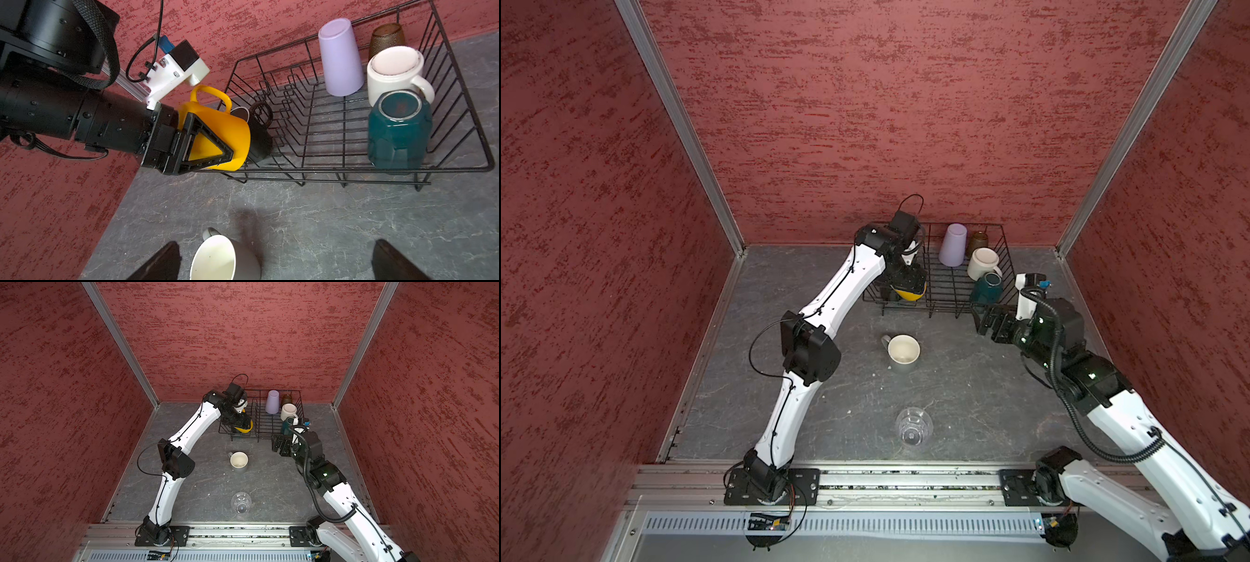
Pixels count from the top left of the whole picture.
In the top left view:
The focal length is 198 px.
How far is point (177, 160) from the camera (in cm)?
21.0
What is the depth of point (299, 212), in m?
0.379
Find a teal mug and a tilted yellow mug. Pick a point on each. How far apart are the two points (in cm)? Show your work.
Teal mug: pixel (397, 130), depth ~ 24.6 cm
Tilted yellow mug: pixel (230, 139), depth ~ 27.5 cm
Offset across the image ~ 21.5 cm
Depth offset = 27.5 - 24.6 = 2.9 cm
Distance = sqrt(offset across the image**2 + depth offset**2) = sqrt(21.5**2 + 2.9**2) = 21.7 cm
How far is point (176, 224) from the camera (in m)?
0.500
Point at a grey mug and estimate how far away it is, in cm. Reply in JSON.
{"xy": [223, 270], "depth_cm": 33.3}
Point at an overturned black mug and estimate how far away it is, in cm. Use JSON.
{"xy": [260, 146], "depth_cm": 42.9}
